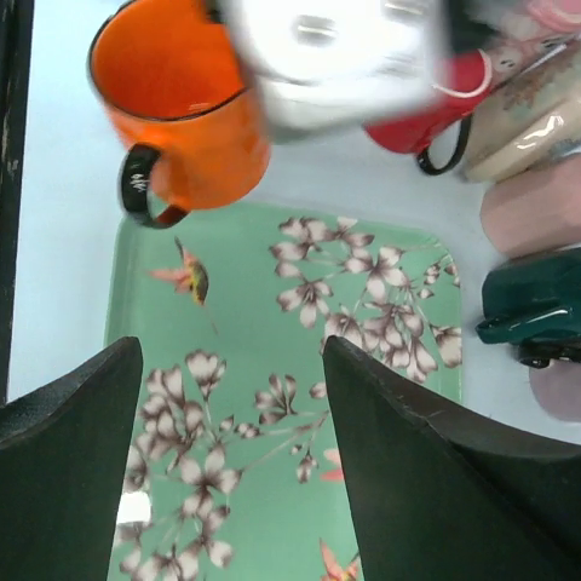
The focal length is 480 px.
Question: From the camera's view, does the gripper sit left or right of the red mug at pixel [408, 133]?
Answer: Left

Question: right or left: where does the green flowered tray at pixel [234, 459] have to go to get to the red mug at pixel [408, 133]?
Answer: Right

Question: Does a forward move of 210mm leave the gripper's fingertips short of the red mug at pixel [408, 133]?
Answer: Yes

